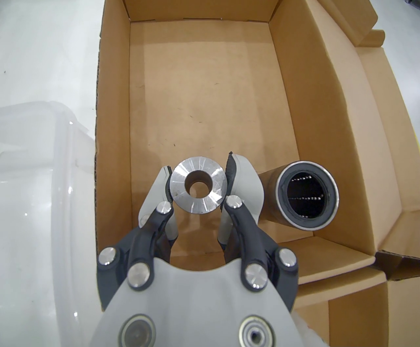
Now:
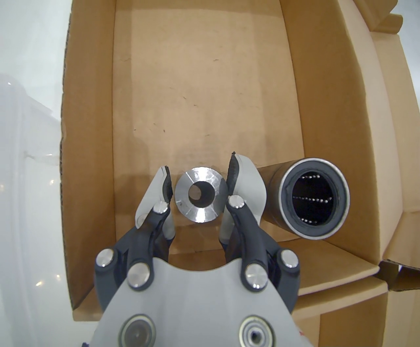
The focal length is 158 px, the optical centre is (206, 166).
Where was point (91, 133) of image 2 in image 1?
[115, 149]
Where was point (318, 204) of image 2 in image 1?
[312, 202]
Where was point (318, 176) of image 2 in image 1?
[310, 177]
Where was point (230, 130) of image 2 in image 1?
[231, 142]
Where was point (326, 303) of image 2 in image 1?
[328, 291]
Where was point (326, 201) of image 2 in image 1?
[319, 198]
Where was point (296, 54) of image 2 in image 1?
[286, 75]
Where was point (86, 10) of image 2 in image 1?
[109, 48]
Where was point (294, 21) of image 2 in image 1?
[282, 47]
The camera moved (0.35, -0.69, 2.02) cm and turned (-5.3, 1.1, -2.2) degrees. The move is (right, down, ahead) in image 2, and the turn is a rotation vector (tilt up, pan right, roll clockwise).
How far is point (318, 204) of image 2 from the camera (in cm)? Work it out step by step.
Same point in image 1: (312, 202)
Lens distortion: too large to triangulate
Estimated depth ≈ 11.0 cm
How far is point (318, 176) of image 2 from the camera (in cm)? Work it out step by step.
Same point in image 1: (310, 177)
Lens distortion: too large to triangulate
Estimated depth ≈ 10.6 cm
